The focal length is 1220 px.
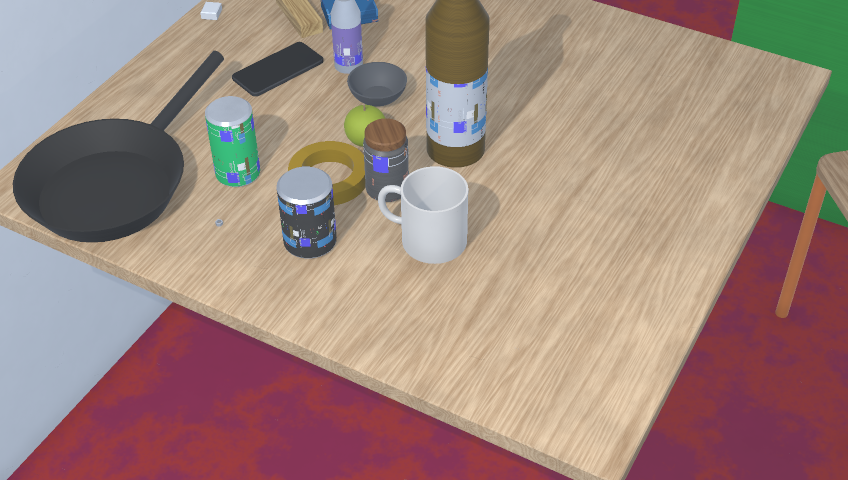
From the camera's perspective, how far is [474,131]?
69.25 inches

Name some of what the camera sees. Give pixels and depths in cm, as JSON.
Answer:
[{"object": "pan", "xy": [106, 172], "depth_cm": 179.0}, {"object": "block", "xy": [211, 10], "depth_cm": 206.1}]

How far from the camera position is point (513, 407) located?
148.7 centimetres

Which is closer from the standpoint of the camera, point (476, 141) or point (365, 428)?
point (476, 141)

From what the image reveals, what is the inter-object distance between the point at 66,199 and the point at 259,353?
1012 millimetres

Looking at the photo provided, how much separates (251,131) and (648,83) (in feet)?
2.120

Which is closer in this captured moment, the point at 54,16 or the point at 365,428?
the point at 54,16

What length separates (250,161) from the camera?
1.746 m

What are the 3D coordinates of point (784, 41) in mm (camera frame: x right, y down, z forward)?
(807, -444, 2720)

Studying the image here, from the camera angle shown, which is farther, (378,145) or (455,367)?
(378,145)

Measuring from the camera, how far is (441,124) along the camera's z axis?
1.746 meters

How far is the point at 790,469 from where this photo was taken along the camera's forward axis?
8.122 feet

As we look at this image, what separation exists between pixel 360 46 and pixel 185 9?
0.669 metres

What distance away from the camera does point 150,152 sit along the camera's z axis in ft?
5.934

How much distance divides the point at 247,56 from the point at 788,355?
1410 millimetres

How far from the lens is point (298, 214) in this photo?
1604mm

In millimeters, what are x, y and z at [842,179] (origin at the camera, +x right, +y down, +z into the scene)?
(830, -120, 2410)

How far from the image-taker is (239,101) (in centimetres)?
171.7
